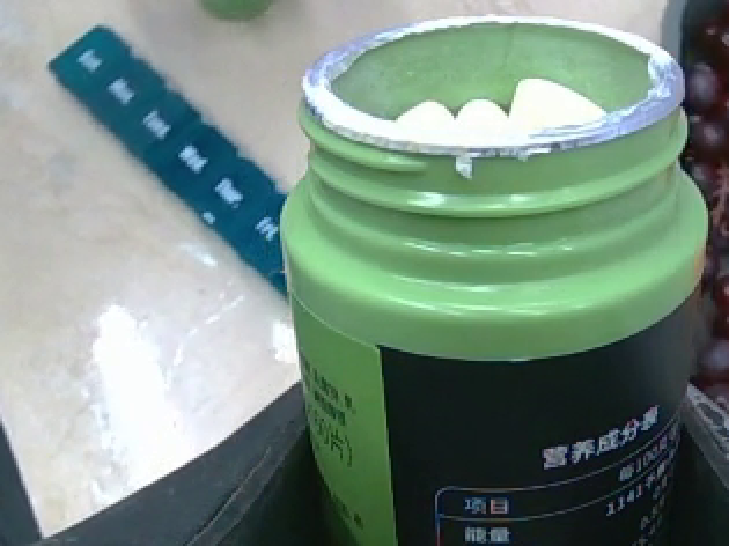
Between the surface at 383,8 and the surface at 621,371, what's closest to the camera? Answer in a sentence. Between the surface at 383,8 and the surface at 621,371, the lens is nearest to the surface at 621,371.
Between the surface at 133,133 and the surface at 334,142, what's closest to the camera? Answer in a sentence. Between the surface at 133,133 and the surface at 334,142, the lens is nearest to the surface at 334,142.
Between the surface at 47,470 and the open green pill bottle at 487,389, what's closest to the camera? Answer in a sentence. Between the surface at 47,470 and the open green pill bottle at 487,389, the lens is nearest to the open green pill bottle at 487,389.
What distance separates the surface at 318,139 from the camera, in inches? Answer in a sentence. The photo places the surface at 318,139 at a depth of 3.6 inches.
